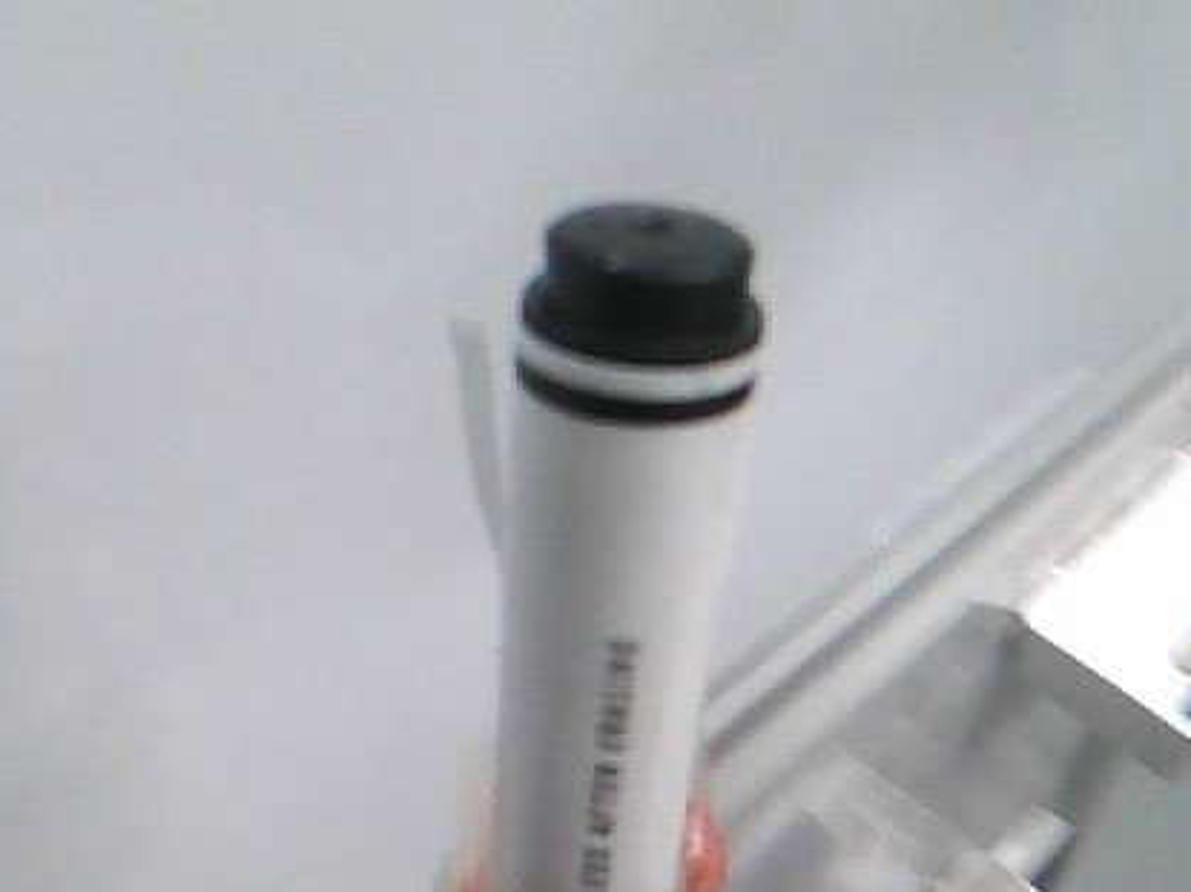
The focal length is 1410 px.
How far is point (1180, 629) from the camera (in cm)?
58.1
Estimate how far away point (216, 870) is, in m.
0.23
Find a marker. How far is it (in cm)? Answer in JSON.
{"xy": [638, 316], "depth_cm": 7.8}
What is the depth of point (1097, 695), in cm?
55.9
